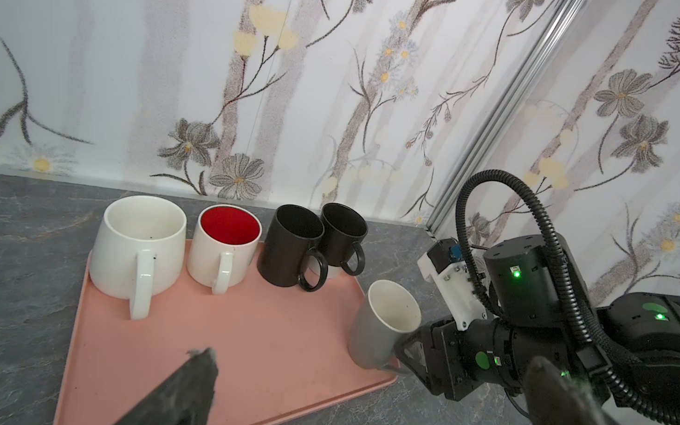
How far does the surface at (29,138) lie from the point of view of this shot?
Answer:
50.2 cm
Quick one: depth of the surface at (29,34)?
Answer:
43.7 cm
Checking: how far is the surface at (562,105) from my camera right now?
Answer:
68.3 cm
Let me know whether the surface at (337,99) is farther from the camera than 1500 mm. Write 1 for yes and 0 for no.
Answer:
0
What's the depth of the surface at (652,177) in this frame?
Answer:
53.8 cm
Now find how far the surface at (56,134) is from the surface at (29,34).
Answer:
13.2 cm
